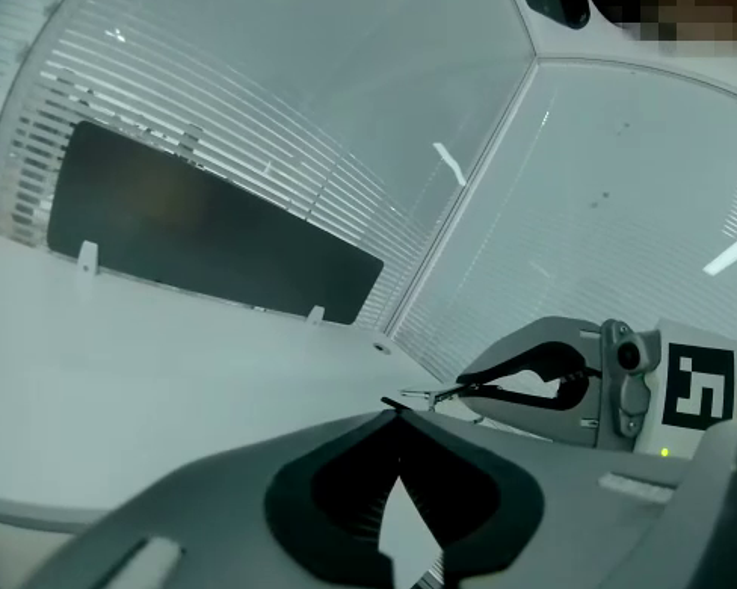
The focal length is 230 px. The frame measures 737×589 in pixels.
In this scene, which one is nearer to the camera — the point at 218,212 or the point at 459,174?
the point at 218,212

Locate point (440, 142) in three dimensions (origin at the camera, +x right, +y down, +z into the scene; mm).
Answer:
(225, -510, 657)

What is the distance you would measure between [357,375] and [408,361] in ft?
0.925

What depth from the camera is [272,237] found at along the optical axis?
505 mm

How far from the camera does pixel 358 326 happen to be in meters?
0.801

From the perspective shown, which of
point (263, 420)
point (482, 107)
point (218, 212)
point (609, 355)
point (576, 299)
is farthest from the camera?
point (482, 107)

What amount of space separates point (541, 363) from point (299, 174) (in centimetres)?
56.7

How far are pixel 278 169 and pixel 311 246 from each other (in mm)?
196

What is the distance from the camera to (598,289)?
480mm

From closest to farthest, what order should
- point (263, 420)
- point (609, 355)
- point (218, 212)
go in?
point (609, 355) → point (263, 420) → point (218, 212)

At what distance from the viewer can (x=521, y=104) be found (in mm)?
732

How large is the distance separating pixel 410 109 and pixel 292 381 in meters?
0.754

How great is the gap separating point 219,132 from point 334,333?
56.9cm

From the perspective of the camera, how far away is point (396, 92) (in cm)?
50.8

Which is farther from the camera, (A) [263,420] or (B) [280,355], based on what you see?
(B) [280,355]

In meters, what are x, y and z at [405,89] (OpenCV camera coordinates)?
(0.085, -0.578, 0.514)

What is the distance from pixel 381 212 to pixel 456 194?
0.355 metres

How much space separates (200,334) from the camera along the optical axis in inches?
14.80

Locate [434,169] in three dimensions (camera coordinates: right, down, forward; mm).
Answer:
(211, -422, 692)

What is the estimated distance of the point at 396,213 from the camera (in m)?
0.693

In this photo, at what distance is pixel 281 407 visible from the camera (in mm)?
339

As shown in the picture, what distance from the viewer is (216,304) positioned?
483mm
